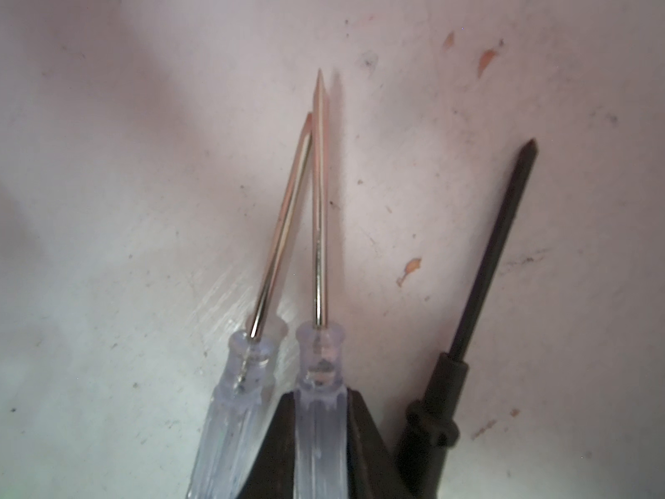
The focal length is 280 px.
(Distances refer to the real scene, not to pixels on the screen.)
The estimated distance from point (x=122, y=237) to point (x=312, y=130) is 79 mm.
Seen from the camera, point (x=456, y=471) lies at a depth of 99 mm.
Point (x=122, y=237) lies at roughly 99 mm from the camera.
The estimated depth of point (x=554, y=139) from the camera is 88 mm.
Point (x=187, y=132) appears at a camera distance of 95 mm.
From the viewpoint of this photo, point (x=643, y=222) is 89 mm away.
